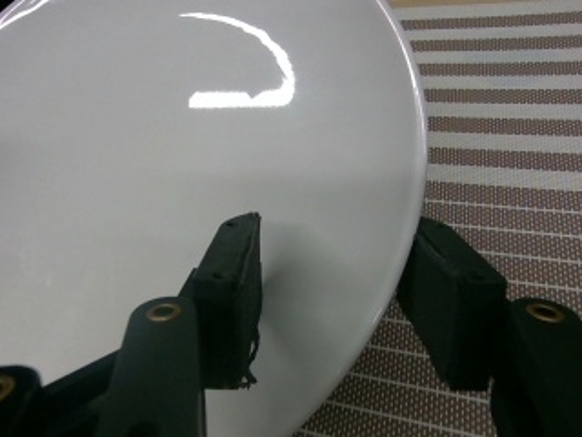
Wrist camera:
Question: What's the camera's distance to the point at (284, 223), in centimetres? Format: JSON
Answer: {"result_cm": 10.5}

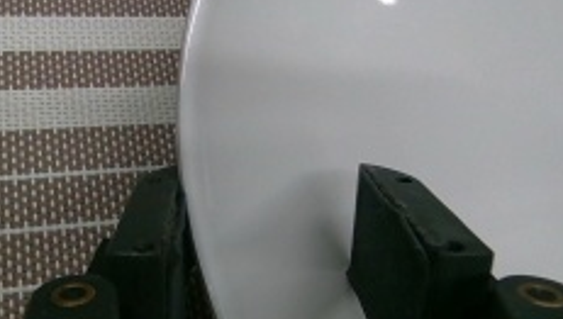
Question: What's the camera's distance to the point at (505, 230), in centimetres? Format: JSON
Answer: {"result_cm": 14.2}

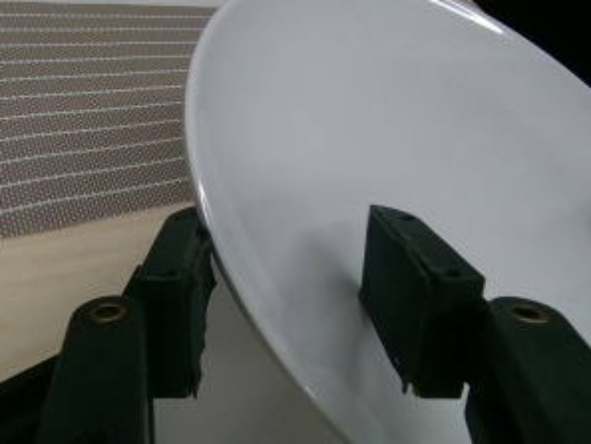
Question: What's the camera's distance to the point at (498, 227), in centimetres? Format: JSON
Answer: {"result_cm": 17.5}

